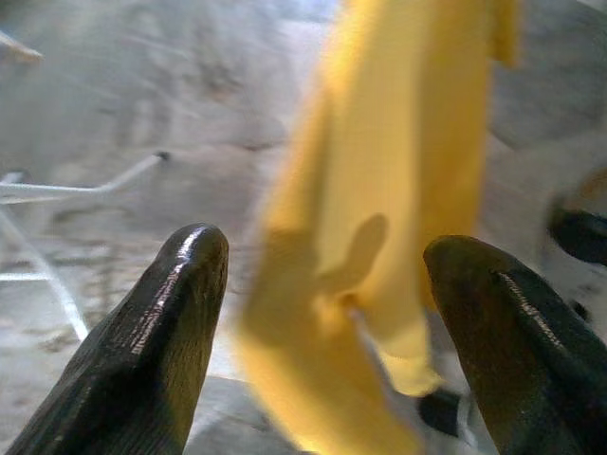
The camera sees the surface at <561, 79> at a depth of 951 millimeters.
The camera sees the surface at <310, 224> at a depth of 118 millimeters.
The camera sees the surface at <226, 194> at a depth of 982 millimeters.
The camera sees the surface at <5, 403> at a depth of 889 millimeters.
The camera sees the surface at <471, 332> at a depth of 79 millimeters.
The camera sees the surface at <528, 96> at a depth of 956 millimeters.
